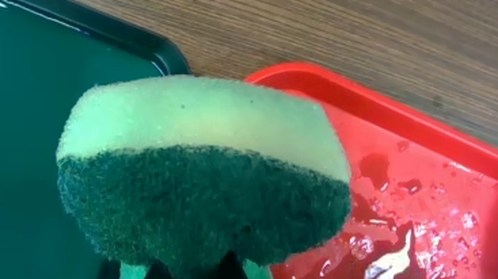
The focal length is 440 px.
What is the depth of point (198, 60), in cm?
24.8
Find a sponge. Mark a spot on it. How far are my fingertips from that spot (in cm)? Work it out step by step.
Where the fingertips would meet: pixel (194, 274), depth ≈ 9.5 cm
Sponge: pixel (202, 163), depth ≈ 7.8 cm
Forward = object depth - fingertip depth = 7.8 - 9.5 = -1.7 cm
Right of the fingertips ≈ 0.2 cm
Down from the fingertips ≈ -2.6 cm
Distance = sqrt(forward^2 + right^2 + down^2) = sqrt((-1.7)^2 + 0.2^2 + (-2.6)^2) = 3.1 cm
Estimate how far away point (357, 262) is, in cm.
26.8
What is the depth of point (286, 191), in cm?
8.2
